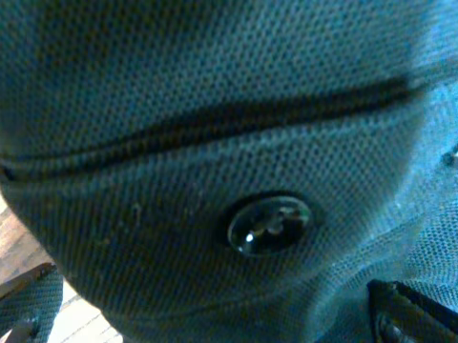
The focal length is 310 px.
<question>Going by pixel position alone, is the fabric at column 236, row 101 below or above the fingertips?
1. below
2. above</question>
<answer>2. above</answer>
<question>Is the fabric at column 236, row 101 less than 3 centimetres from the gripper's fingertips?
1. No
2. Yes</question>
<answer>1. No</answer>
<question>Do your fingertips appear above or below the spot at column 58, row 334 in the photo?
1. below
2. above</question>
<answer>2. above</answer>
